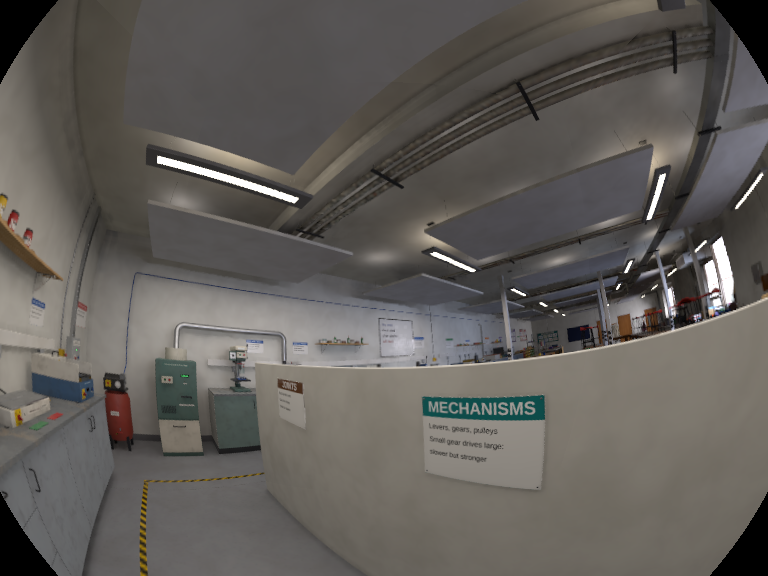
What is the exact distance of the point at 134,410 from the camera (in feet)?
7.069

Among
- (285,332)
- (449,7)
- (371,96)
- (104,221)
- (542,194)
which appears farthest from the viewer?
(285,332)

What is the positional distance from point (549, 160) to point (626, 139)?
936 millimetres

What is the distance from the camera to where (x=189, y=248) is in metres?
2.528

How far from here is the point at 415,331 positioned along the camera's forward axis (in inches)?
266.00

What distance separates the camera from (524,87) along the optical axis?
1084mm

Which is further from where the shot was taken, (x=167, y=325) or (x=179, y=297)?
(x=179, y=297)

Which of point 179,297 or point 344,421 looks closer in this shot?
point 344,421

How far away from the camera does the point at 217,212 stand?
8.588ft

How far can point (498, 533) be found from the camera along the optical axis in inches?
20.51

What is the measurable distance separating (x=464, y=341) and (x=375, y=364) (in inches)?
164.38

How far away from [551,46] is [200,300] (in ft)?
15.629

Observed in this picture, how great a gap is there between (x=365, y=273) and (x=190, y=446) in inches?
169.71

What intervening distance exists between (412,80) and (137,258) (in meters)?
4.157

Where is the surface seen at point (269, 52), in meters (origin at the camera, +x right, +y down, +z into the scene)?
(-0.510, -1.049, 0.750)

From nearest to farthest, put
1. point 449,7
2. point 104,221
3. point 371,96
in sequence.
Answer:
point 449,7
point 371,96
point 104,221

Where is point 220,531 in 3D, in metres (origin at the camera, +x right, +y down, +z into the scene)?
(-1.161, 1.729, 1.010)

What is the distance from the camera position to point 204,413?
2.930m

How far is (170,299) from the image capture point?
2966 millimetres

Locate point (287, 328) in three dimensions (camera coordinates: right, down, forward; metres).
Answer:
(-1.678, 0.704, 4.312)

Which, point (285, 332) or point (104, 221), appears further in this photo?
point (285, 332)

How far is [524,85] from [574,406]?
1.653 metres

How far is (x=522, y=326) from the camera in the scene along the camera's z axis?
14109 millimetres
